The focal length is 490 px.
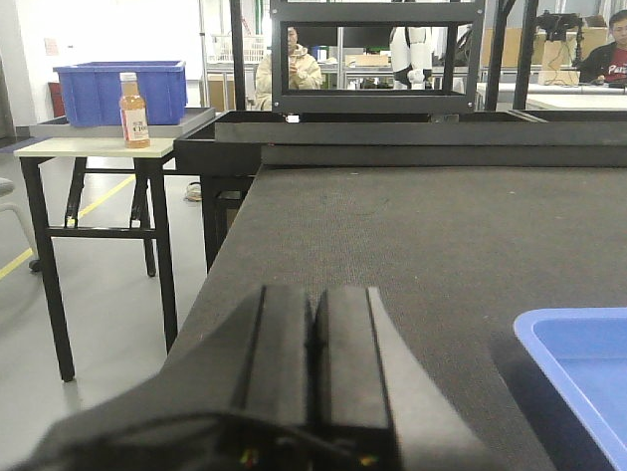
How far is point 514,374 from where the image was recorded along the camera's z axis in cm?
36.6

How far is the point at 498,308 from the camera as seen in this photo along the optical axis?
1.492ft

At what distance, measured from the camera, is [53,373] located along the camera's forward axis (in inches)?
57.18

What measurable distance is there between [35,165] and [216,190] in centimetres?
45.4

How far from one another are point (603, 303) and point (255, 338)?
46.5 cm

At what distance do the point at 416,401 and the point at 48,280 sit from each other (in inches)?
58.11

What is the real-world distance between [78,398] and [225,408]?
60.79 inches

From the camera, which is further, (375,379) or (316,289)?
(316,289)

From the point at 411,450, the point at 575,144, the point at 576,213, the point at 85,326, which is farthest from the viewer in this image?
the point at 85,326

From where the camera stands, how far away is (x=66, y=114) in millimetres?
1317

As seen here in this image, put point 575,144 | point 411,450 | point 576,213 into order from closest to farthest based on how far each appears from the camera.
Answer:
1. point 411,450
2. point 576,213
3. point 575,144

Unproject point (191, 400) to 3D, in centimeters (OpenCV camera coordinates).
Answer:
(-1.7, 2.3, 7.0)

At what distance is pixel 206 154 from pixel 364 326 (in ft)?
3.968

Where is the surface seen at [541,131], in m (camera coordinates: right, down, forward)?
(0.426, -0.194, 0.924)

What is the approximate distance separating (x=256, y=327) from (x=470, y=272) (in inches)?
18.43

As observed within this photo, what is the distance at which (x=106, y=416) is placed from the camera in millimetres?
65

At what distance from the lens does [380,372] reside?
0.084 metres

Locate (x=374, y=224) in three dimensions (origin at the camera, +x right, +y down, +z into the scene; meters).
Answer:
(0.082, -0.015, 0.663)

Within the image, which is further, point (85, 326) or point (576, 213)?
point (85, 326)

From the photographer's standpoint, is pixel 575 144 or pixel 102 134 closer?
pixel 575 144

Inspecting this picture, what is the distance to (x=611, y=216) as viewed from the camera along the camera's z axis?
2.266ft

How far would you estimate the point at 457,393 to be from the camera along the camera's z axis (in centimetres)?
35.0

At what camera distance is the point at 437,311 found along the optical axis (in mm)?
452
